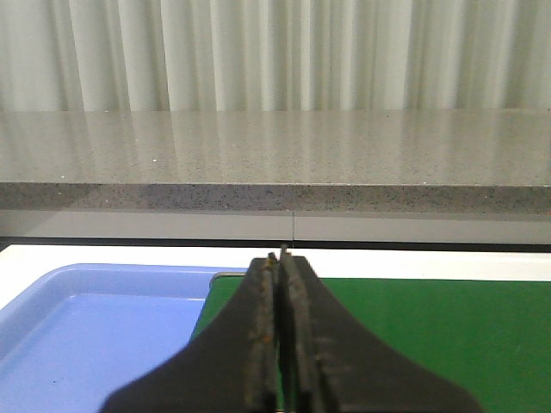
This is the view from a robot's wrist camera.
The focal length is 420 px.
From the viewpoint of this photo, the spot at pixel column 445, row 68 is 39.4 inches away.
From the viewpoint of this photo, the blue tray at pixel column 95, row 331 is 16.3 inches away.
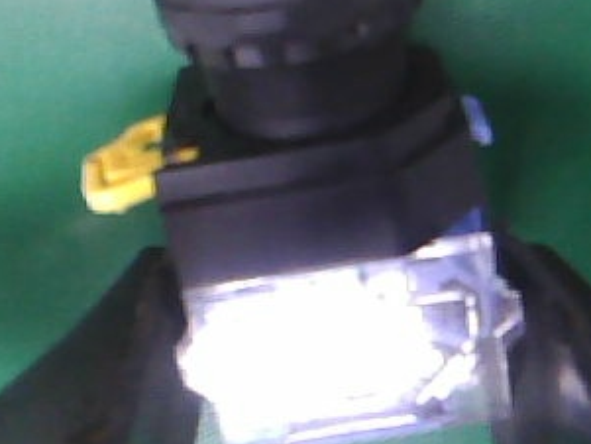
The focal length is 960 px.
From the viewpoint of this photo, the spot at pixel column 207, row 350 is 4.4 inches away.
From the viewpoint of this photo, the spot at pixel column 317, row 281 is 4.2 inches away.
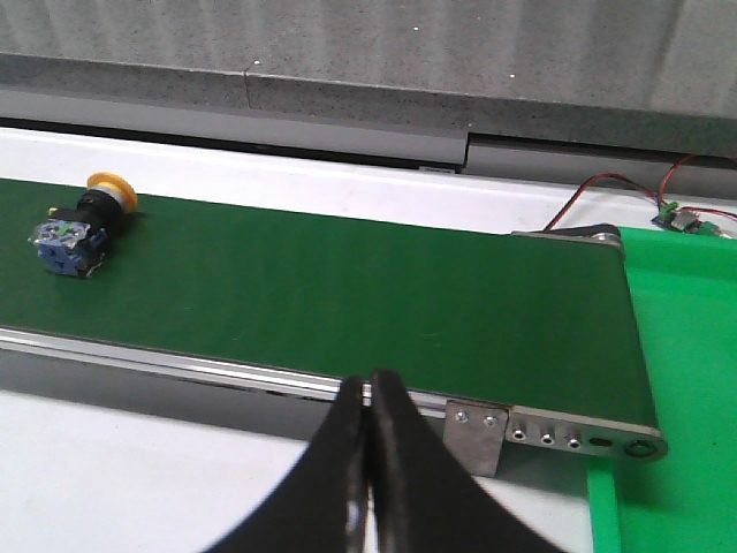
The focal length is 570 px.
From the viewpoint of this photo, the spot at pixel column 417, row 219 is 21.1 inches away.
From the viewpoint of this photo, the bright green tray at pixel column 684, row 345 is 16.5 inches away.
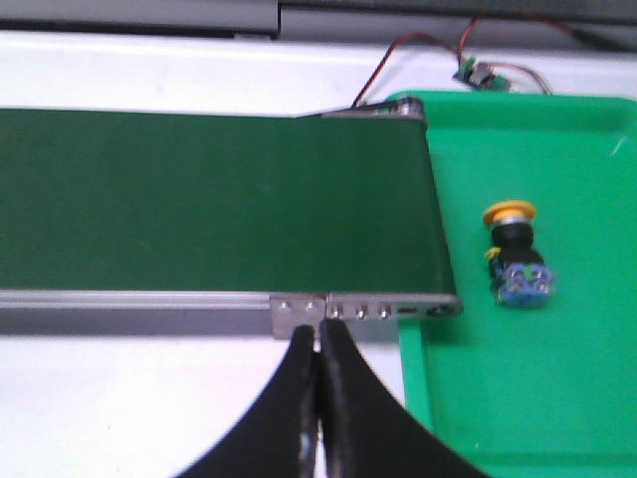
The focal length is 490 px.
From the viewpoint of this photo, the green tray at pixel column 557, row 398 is 12.6 inches away.
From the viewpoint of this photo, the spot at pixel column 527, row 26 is 19.7 inches away.
